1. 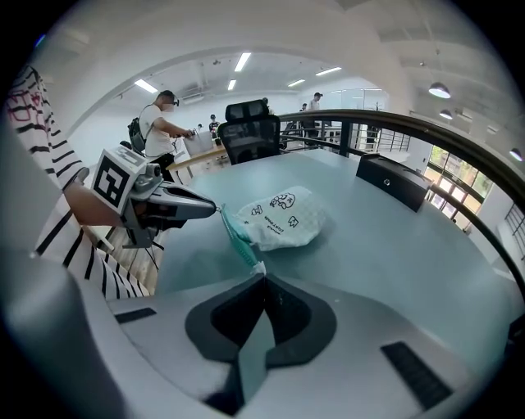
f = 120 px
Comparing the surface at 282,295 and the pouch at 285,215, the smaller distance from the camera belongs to the surface at 282,295.
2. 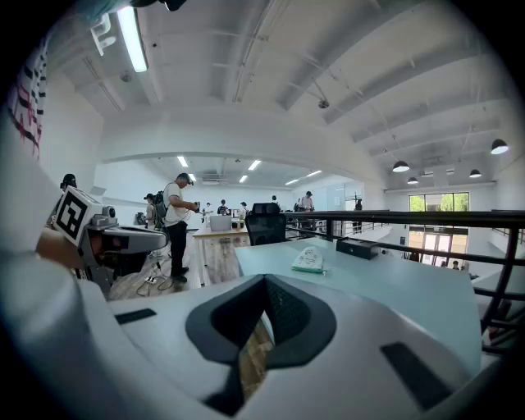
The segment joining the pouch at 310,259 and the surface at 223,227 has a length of 159.3 centimetres.
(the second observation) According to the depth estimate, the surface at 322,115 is 290.2 centimetres from the camera.
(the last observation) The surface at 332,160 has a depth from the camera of 336.3 centimetres.
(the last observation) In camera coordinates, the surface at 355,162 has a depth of 380.0 centimetres.
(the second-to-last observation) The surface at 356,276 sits 15.3 centimetres from the camera.
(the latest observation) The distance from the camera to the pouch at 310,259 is 59.9 centimetres.
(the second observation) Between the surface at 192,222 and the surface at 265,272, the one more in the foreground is the surface at 265,272.
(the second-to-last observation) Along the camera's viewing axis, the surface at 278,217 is 22.2 centimetres out.
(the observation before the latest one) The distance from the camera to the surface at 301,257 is 19.7 centimetres.
